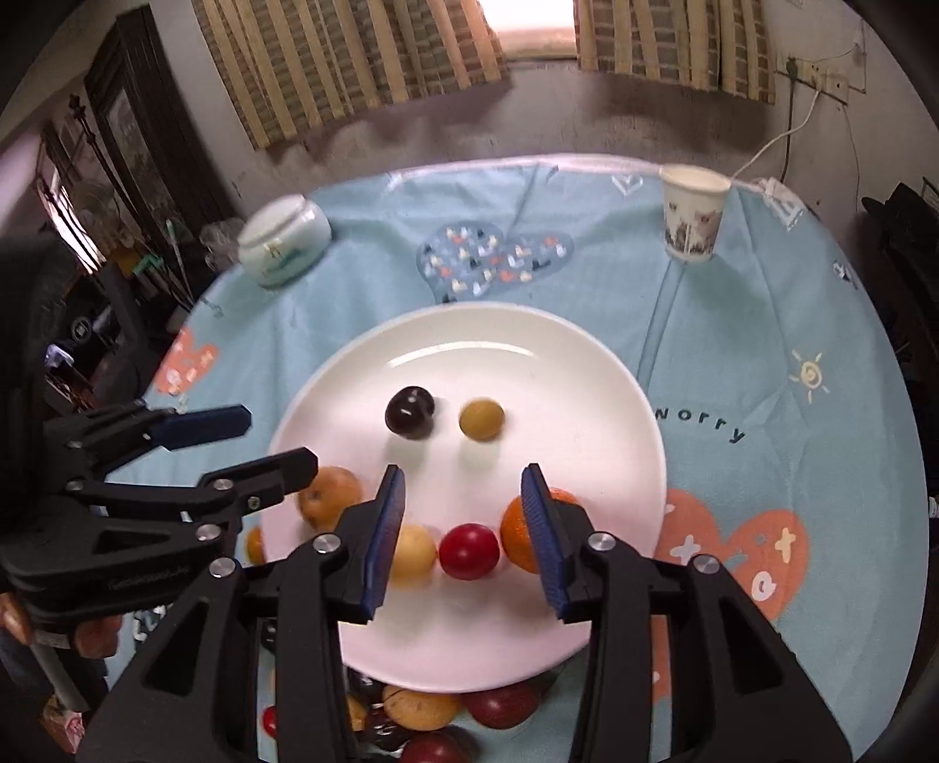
- Does nudging the lidded ceramic jar on its left side, as the camera sees it, move it farther or closer, relative to the paper cup?
- closer
- Looking from the bottom of the picture upward, is the red fruit near [469, 550] seen earlier than the lidded ceramic jar?
- yes
- Imagine showing someone this image flipped left-to-right; which object would they see farther left, the paper cup or the lidded ceramic jar?
- the paper cup
- Suppose someone insists the paper cup is not farther from the camera than the red fruit near [469, 550]. Are they wrong or right?
- wrong
- Should the robot plan a narrower path for the red fruit near [469, 550] than for the lidded ceramic jar?
- yes
- Which would leave more of the scene visible when the robot holds it up to its camera, the small yellow-green fruit near [482, 418] or the lidded ceramic jar?
- the small yellow-green fruit
